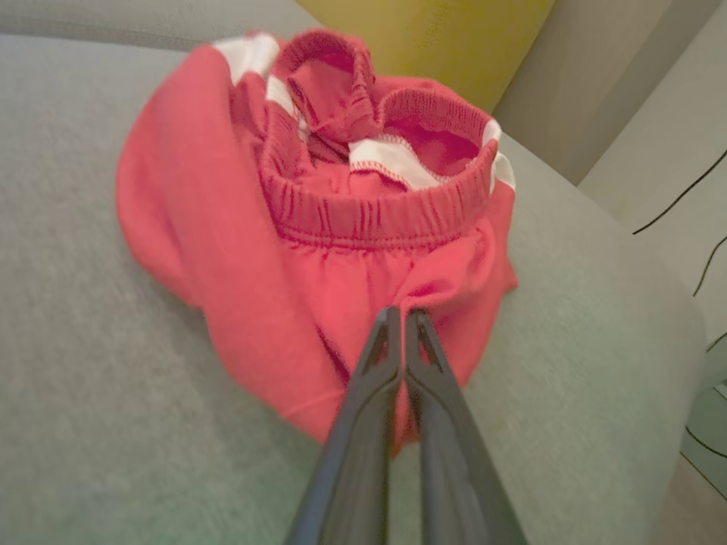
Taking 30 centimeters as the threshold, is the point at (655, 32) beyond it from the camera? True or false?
true
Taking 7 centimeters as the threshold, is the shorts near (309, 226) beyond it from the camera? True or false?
true
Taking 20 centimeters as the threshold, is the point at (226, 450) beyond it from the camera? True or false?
false
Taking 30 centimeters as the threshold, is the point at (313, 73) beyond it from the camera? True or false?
false
